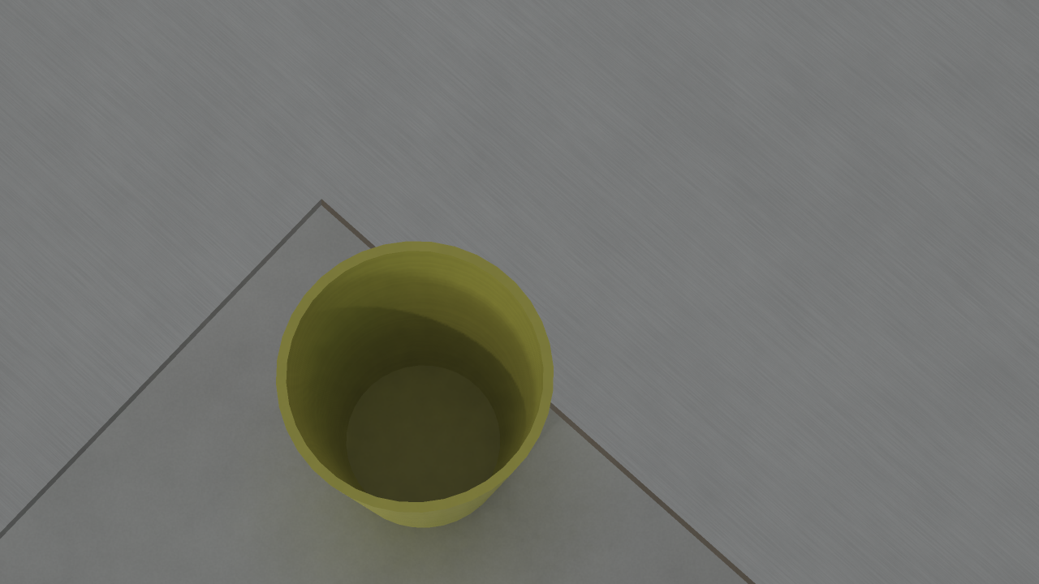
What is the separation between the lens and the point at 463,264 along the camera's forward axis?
0.79 meters

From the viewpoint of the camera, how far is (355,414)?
87.7 cm

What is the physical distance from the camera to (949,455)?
1.76 meters

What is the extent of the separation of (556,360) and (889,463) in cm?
23.0

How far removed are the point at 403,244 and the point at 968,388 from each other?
3.425ft

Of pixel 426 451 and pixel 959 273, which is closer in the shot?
pixel 426 451

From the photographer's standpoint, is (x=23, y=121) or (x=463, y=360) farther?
(x=23, y=121)

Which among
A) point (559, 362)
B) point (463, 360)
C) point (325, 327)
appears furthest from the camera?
point (559, 362)

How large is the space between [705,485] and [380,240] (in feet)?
0.90

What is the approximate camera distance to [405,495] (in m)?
0.87

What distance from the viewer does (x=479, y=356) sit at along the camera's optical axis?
33.57 inches

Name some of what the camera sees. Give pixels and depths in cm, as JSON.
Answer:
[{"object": "cup", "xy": [415, 380], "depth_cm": 88.0}]

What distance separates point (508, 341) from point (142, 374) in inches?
38.72

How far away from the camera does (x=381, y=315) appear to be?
0.83 metres

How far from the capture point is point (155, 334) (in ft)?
5.82

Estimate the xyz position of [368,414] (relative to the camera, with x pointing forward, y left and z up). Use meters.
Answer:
(0.877, 0.050, -0.041)

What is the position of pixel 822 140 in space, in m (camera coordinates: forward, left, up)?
(1.811, -0.206, 0.103)

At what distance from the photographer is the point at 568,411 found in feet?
5.79
